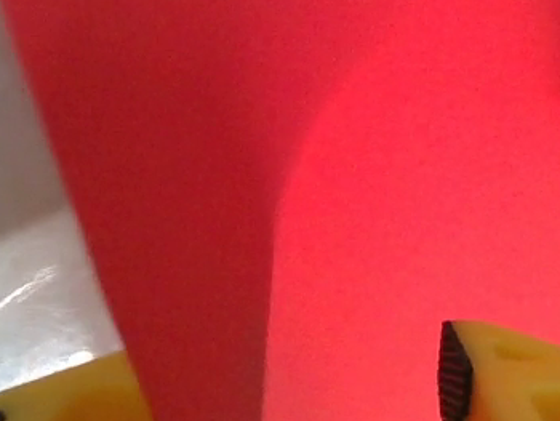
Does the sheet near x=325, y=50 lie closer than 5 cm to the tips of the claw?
no
